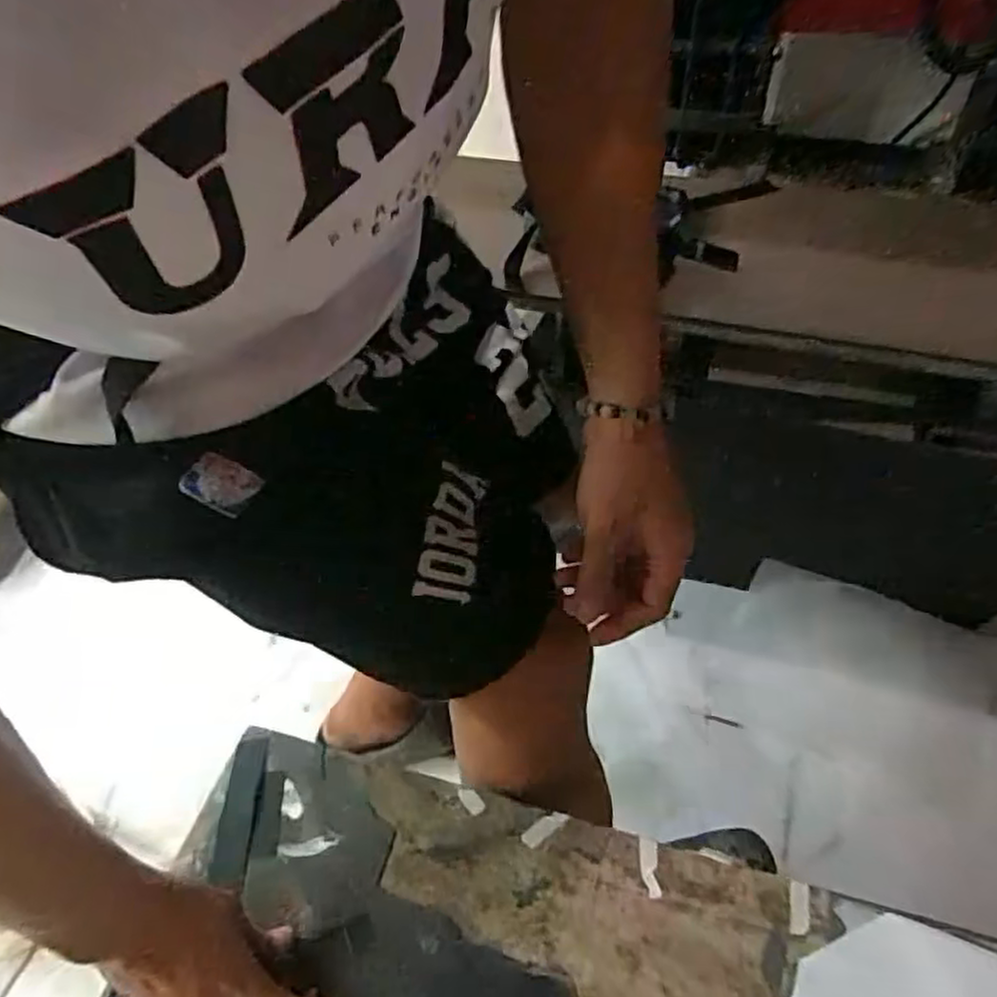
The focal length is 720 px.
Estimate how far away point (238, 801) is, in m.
0.550
